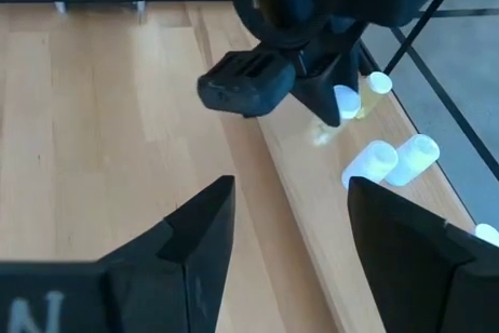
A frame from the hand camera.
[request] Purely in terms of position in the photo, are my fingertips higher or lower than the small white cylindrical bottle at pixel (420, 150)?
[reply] Lower.
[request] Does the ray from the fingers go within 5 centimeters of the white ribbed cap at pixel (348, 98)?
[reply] No.
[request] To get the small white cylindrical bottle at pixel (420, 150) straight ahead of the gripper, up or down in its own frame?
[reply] down
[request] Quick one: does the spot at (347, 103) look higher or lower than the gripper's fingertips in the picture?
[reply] Higher.
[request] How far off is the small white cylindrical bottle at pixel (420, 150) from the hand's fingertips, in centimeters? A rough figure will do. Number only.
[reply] 28
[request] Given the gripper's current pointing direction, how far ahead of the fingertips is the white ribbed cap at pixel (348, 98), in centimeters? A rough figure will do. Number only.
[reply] 18
